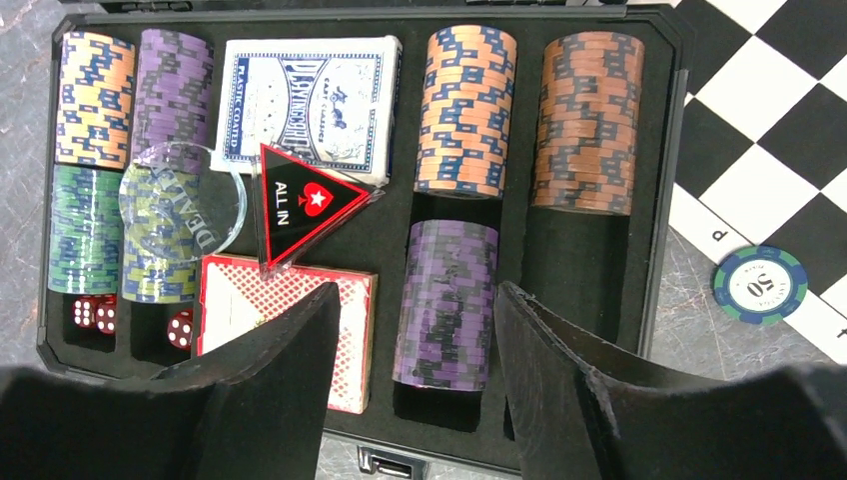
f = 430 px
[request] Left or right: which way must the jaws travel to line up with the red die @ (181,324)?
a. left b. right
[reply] a.
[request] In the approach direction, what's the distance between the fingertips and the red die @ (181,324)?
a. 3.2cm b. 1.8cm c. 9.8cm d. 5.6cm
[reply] a.
